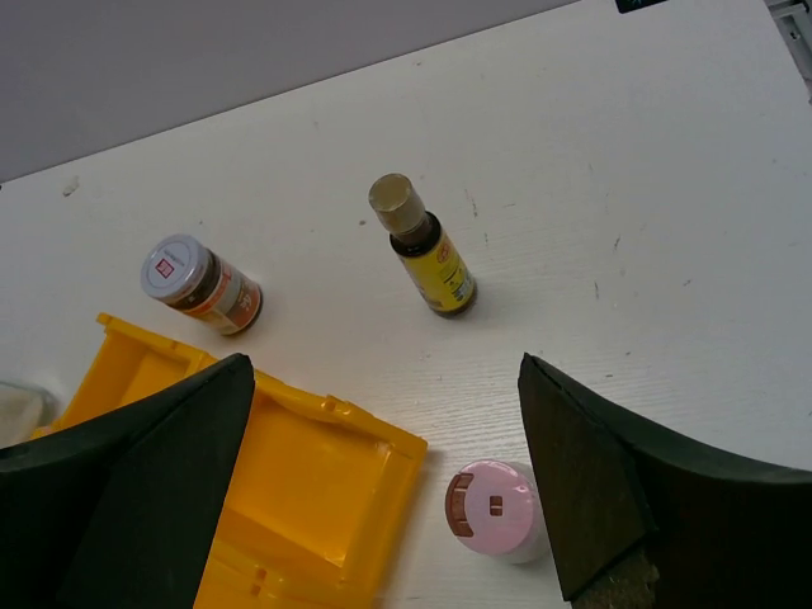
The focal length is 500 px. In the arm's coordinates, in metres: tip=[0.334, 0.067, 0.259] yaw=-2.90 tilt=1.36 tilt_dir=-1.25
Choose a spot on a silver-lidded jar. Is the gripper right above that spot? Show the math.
Silver-lidded jar: at (184, 275)
Going straight down, the gripper lands at: (512, 477)
Error right in the picture ≈ -0.239 m
Error up in the picture ≈ 0.156 m
Picture right, in the arm's axes = (cos(yaw), sin(yaw)) = (cos(-2.90), sin(-2.90)) = (-0.971, -0.239)
Picture up, in the arm's axes = (-sin(yaw), cos(yaw)) = (0.239, -0.971)
Move = error right * picture right + error up * picture up = -0.239 * (-0.971, -0.239) + 0.156 * (0.239, -0.971) = (0.269, -0.094) m
New position = tip + move = (0.334, 0.067) + (0.269, -0.094) = (0.603, -0.027) m
Distance to move = sqrt(0.269^2 + (-0.094)^2) = 0.285 m
Lined up (within 0.02 m)? 0.285 >= 0.02, so no
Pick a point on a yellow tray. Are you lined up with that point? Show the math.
Yellow tray: at (322, 481)
Going straight down, the gripper lands at: (512, 477)
Error right in the picture ≈ -0.151 m
Error up in the picture ≈ 0.003 m
Picture right, in the arm's axes = (cos(yaw), sin(yaw)) = (cos(-2.90), sin(-2.90)) = (-0.971, -0.239)
Picture up, in the arm's axes = (-sin(yaw), cos(yaw)) = (0.239, -0.971)
Move = error right * picture right + error up * picture up = -0.151 * (-0.971, -0.239) + 0.003 * (0.239, -0.971) = (0.147, 0.033) m
New position = tip + move = (0.334, 0.067) + (0.147, 0.033) = (0.481, 0.100) m
Distance to move = sqrt(0.147^2 + 0.033^2) = 0.151 m
Lined up (within 0.02 m)? 0.151 >= 0.02, so no
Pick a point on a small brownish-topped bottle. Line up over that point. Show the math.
Small brownish-topped bottle: at (419, 240)
Going straight down, the gripper lands at: (512, 477)
Error right in the picture ≈ -0.031 m
Error up in the picture ≈ 0.135 m
Picture right, in the arm's axes = (cos(yaw), sin(yaw)) = (cos(-2.90), sin(-2.90)) = (-0.971, -0.239)
Picture up, in the arm's axes = (-sin(yaw), cos(yaw)) = (0.239, -0.971)
Move = error right * picture right + error up * picture up = -0.031 * (-0.971, -0.239) + 0.135 * (0.239, -0.971) = (0.062, -0.124) m
New position = tip + move = (0.334, 0.067) + (0.062, -0.124) = (0.396, -0.057) m
Distance to move = sqrt(0.062^2 + (-0.124)^2) = 0.139 m
Lined up before moving (within 0.02 m)? 0.139 >= 0.02, so no
